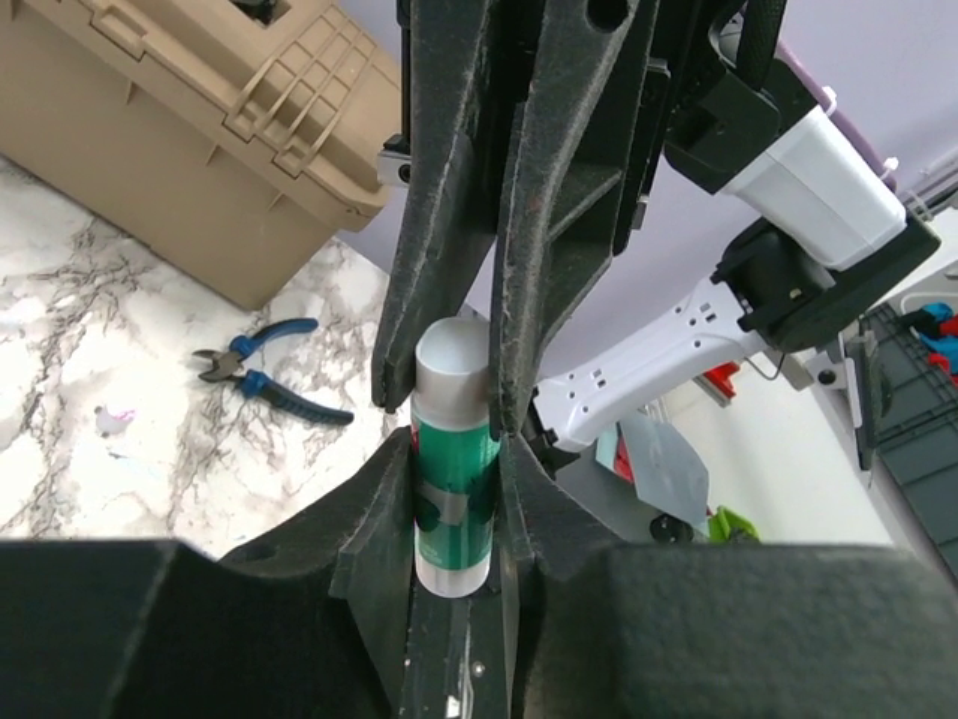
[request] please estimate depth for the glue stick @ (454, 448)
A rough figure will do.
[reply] 0.12 m
